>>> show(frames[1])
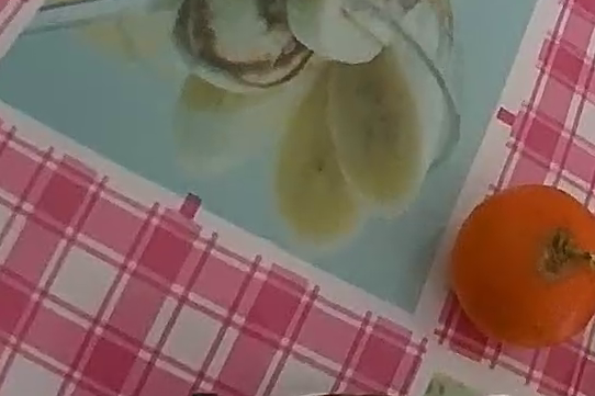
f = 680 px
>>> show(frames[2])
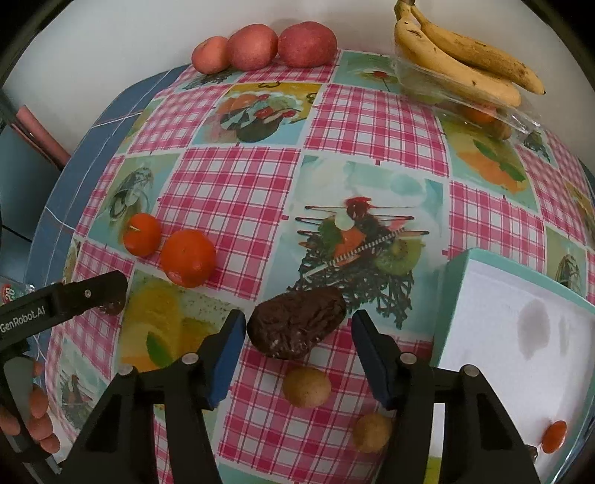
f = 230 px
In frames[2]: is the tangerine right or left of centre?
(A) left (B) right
A
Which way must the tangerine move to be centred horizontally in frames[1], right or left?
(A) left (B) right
A
